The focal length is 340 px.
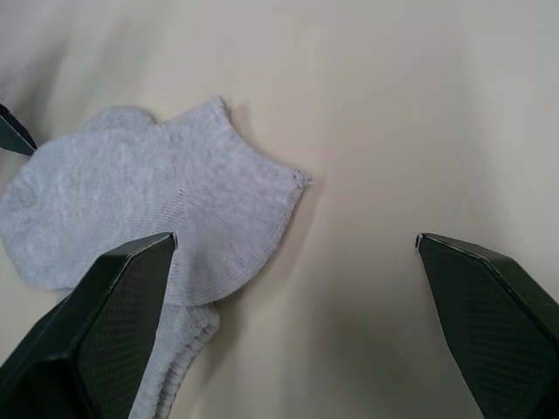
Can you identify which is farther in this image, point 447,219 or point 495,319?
point 447,219

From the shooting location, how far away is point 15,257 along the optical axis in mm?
162

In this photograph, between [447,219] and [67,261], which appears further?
[67,261]

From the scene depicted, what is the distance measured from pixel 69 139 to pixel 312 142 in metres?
0.123

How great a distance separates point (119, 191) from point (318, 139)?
8.9 centimetres

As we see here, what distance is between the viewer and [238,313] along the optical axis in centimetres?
11.5

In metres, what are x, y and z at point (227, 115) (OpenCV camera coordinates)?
(-0.023, -0.040, 0.149)

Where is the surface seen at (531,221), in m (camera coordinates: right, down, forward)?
(0.066, 0.003, 0.089)

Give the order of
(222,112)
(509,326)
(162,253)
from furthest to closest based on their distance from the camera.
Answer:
(222,112), (162,253), (509,326)

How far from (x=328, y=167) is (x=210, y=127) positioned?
5.4 centimetres

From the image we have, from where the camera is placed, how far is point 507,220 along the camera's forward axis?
3.60 inches

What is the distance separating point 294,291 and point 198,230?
0.041 meters

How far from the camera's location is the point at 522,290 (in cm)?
6.3

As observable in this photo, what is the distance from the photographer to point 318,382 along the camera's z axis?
9.9cm

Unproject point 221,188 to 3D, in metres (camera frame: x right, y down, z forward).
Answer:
(-0.022, -0.007, 0.128)

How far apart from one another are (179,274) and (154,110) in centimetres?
11.1

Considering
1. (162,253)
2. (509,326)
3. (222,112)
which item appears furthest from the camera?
(222,112)

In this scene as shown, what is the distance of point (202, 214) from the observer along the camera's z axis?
0.125 m

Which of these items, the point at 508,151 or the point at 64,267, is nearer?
the point at 508,151

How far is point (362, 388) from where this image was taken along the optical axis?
0.093 meters

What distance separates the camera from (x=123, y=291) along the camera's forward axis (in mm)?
68

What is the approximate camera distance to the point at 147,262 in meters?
0.081

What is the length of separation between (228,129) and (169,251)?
0.060 metres
